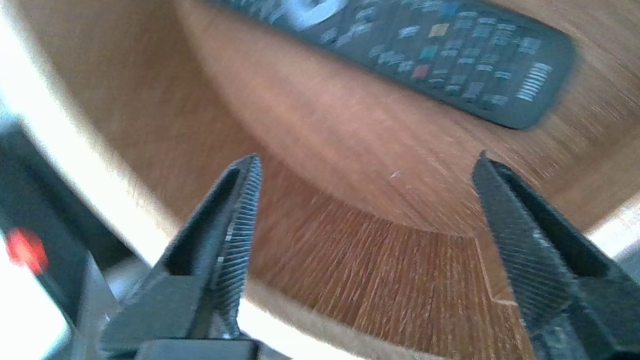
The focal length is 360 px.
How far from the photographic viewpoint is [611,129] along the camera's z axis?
0.557ft

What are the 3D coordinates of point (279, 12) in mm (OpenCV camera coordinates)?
(-22, -92, 193)

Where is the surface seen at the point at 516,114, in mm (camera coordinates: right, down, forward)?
(97, -32, 170)

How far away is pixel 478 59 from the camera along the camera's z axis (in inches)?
6.60

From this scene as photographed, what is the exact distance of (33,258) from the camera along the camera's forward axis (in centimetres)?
23.1

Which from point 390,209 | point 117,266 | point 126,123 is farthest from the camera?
point 117,266

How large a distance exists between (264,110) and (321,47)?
0.201 feet

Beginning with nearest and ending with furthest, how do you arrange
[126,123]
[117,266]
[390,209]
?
1. [126,123]
2. [390,209]
3. [117,266]

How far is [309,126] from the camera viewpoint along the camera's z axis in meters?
0.225

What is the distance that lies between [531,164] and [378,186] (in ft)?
0.283

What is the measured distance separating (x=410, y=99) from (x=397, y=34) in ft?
0.128

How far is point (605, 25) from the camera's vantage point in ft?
0.528

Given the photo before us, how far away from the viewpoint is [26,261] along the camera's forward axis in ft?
0.744

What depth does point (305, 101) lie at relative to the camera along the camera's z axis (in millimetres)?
222

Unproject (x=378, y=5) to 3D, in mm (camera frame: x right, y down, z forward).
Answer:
(29, -88, 175)

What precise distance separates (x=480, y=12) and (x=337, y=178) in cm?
12.1

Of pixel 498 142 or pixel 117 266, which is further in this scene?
pixel 117 266

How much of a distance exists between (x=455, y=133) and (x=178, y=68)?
16.3 centimetres

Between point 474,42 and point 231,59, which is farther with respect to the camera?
point 231,59

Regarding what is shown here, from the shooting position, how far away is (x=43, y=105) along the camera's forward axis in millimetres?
142

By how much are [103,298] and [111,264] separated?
0.045m

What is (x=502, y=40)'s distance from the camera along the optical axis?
162 millimetres

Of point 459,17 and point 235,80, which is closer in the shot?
point 459,17
